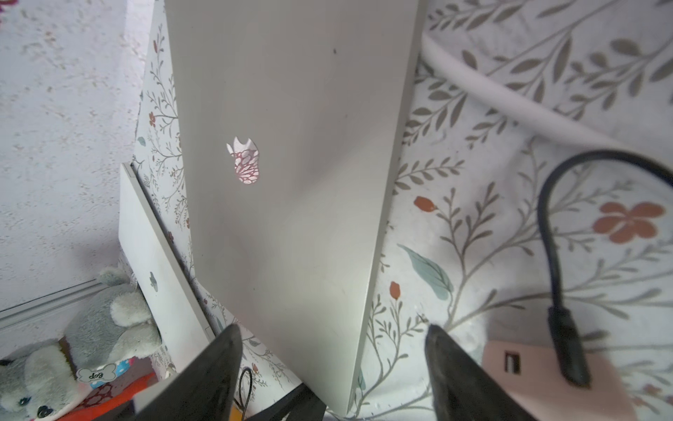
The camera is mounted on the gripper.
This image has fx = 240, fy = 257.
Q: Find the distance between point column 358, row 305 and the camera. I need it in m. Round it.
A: 0.13 meters
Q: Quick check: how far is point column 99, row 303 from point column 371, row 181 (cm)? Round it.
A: 62 centimeters
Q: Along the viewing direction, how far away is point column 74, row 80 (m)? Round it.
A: 0.28 meters
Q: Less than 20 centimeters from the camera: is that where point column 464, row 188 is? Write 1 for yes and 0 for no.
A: 1
